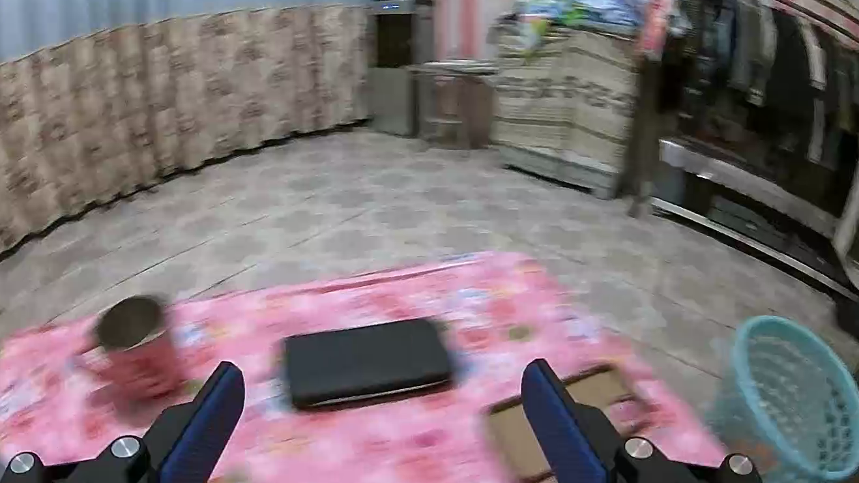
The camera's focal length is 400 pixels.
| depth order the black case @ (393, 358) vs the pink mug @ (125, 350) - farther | the black case |
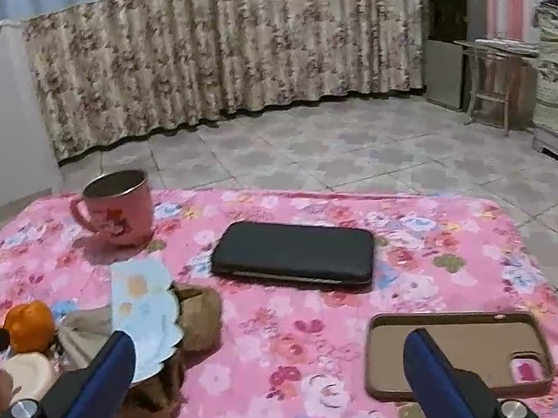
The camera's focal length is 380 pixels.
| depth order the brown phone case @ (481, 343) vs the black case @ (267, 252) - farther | the black case |
